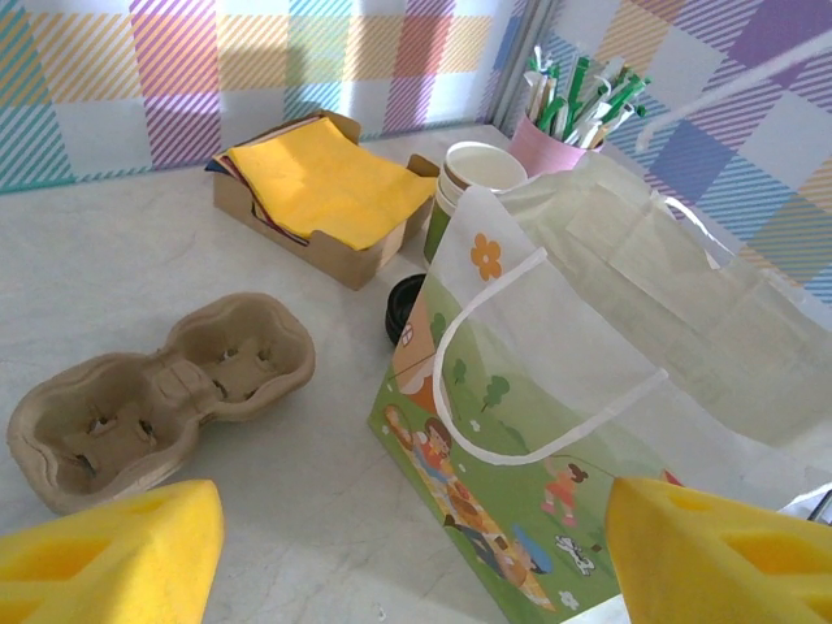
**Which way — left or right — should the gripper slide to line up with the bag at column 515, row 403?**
right

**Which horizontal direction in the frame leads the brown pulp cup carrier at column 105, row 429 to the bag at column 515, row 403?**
right

